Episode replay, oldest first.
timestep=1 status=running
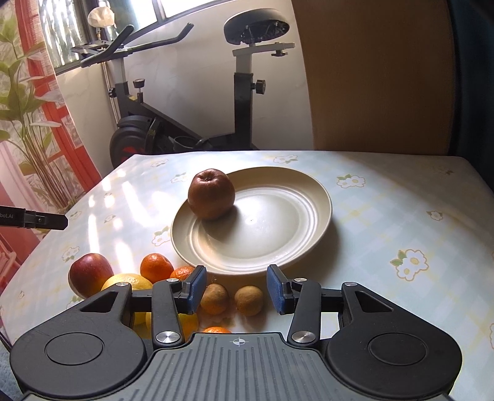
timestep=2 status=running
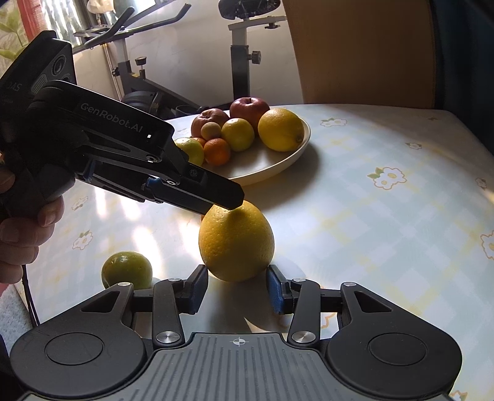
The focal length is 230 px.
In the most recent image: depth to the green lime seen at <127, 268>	17.5 cm
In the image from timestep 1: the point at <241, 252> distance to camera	25.7 cm
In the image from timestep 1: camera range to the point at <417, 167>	30.7 cm
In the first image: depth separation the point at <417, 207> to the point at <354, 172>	9.1 cm
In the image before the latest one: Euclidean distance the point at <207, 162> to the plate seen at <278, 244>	28.5 cm
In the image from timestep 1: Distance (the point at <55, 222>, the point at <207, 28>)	105.1 cm
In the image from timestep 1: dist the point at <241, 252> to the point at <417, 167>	34.0 cm
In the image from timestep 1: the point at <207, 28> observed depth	79.0 cm
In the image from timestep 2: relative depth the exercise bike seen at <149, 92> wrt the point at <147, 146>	81.2 cm
